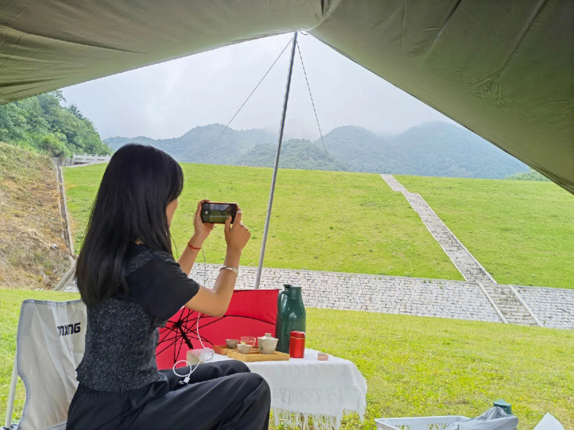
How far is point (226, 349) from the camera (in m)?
2.043
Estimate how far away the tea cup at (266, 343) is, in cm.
197.5
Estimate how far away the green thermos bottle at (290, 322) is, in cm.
218.0
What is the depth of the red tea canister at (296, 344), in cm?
204.9
